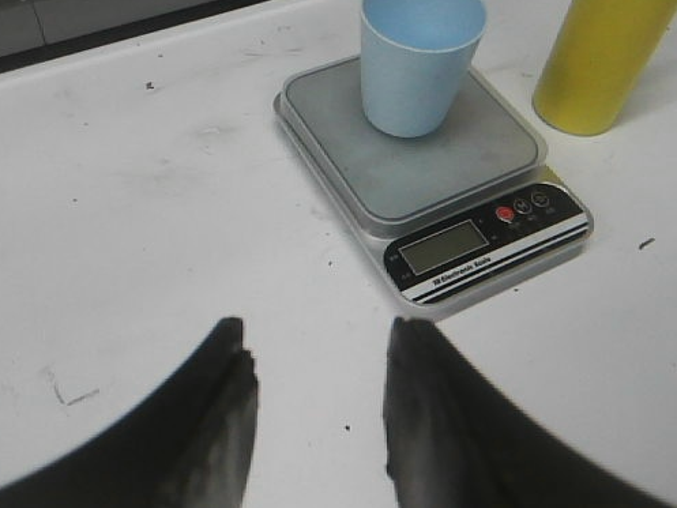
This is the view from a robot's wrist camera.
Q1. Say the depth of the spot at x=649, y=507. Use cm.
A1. ~6.9 centimetres

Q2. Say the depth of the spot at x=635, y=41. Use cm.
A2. ~43.3 centimetres

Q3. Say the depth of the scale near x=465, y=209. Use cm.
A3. ~42.9 centimetres

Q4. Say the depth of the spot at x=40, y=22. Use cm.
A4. ~49.0 centimetres

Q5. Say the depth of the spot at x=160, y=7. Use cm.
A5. ~53.5 centimetres

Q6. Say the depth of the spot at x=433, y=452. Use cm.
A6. ~9.4 centimetres

